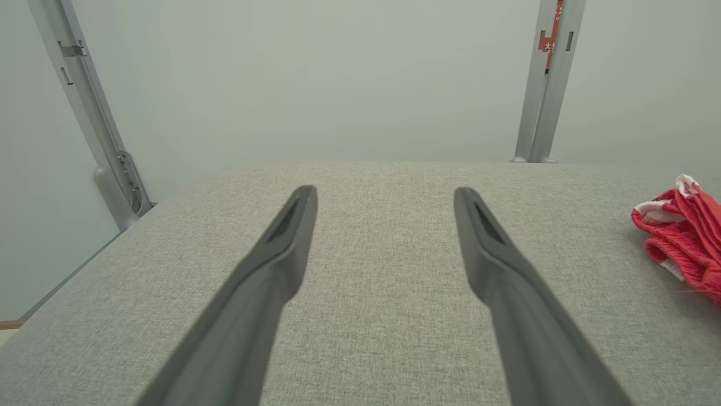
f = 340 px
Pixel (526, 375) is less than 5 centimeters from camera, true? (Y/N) N
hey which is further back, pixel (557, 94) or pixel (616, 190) Pixel (557, 94) sits farther back.
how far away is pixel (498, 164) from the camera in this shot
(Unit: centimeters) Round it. Looks like 44 centimeters.
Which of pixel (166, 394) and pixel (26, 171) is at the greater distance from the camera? Pixel (26, 171) is the more distant one.
